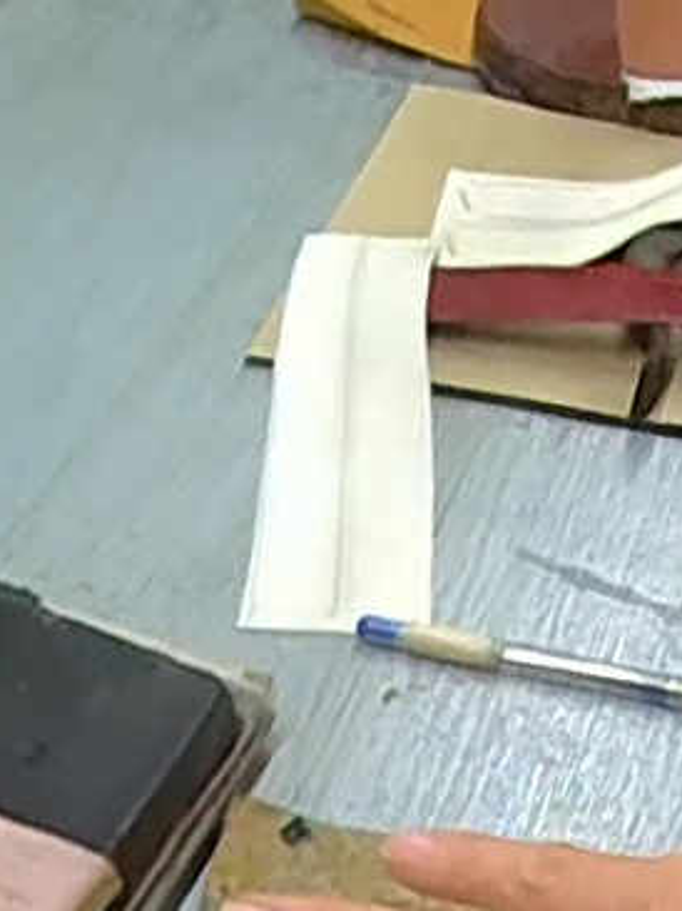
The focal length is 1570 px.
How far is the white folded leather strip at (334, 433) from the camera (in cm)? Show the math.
Endpoints: (349, 235), (334, 631)
Physical size ≈ 13.3 cm
Size in the image = √((349 − 334)² + (631 − 235)²) = 396 px
Distance = focal length × physical size / size in the image = 1570 × 13.3 / 396 = 52.7 cm
